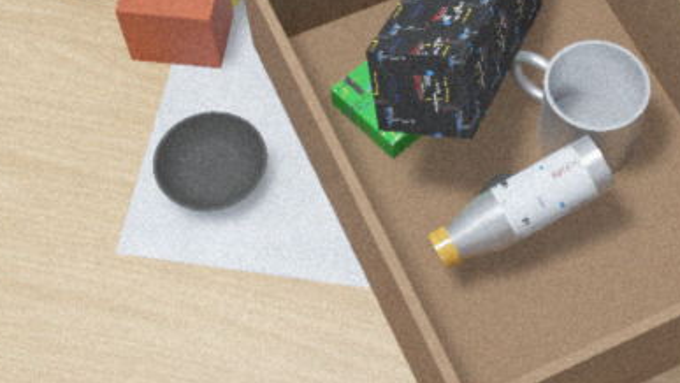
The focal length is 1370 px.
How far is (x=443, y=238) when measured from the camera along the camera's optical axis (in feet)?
3.284

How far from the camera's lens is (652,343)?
92.7 cm

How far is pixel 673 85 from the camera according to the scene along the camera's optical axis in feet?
3.580

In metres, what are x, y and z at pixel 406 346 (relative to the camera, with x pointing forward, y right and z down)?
(0.993, 0.048, 0.112)

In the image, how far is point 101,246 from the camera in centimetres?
108.2

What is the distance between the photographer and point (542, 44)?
3.745ft

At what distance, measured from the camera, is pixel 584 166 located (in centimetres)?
98.4

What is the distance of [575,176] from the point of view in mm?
984

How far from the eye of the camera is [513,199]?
989mm

